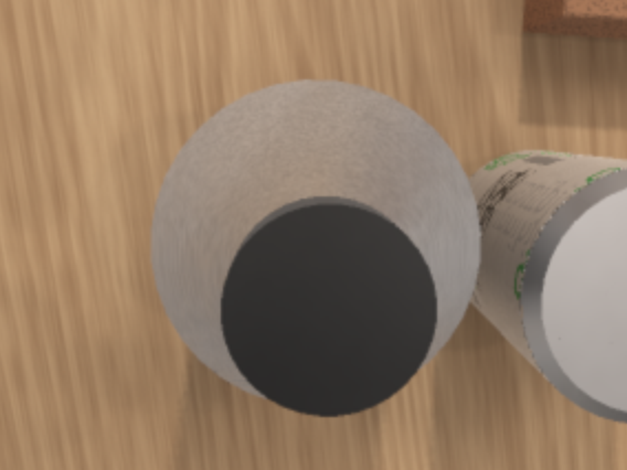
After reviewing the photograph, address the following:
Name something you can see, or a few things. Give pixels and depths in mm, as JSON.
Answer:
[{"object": "bottle", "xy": [316, 265], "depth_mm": 122}, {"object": "can", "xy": [625, 281], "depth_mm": 216}]

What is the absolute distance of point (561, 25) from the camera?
0.300m

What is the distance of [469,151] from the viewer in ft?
1.092

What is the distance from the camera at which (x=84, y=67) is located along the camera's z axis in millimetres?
326

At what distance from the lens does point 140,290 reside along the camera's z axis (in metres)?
0.337

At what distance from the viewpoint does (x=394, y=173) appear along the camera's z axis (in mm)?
159

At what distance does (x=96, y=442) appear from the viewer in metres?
0.344

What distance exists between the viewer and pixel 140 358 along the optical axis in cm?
34.0
